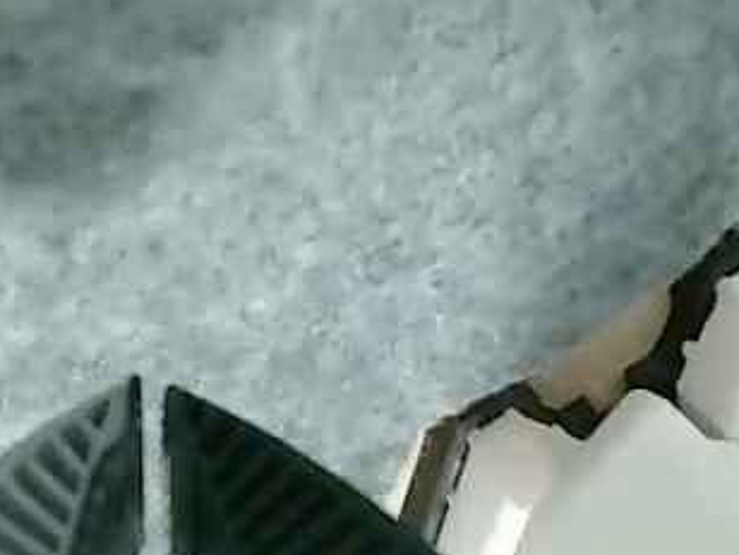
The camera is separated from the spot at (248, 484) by 4.5 inches.
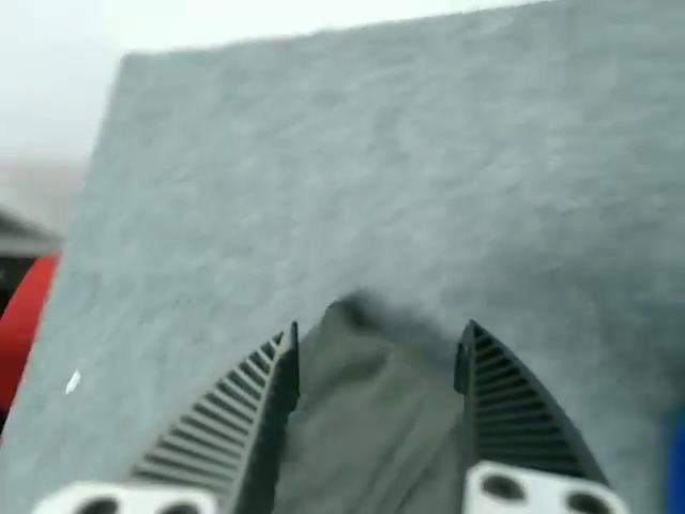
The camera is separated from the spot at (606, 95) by 10.7 inches.
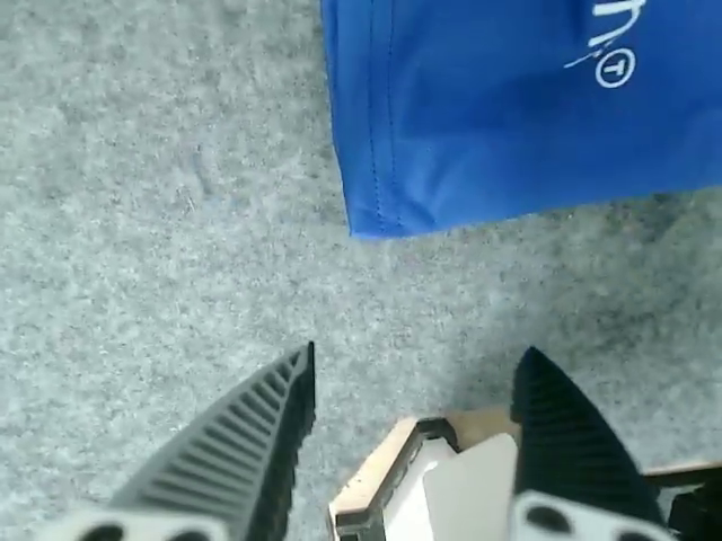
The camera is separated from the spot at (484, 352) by 8.3 inches.
